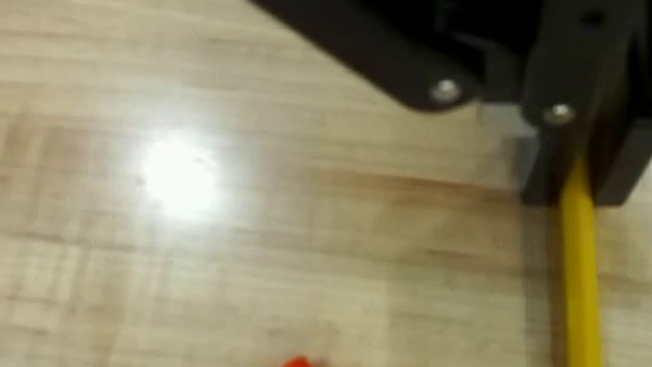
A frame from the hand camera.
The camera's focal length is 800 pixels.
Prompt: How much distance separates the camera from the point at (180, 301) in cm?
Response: approx. 14.8 cm

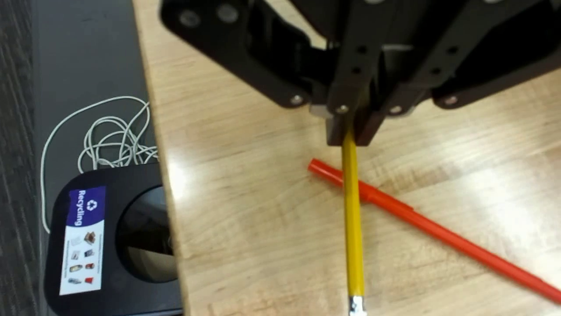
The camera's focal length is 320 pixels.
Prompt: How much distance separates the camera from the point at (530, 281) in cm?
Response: approx. 14.9 cm

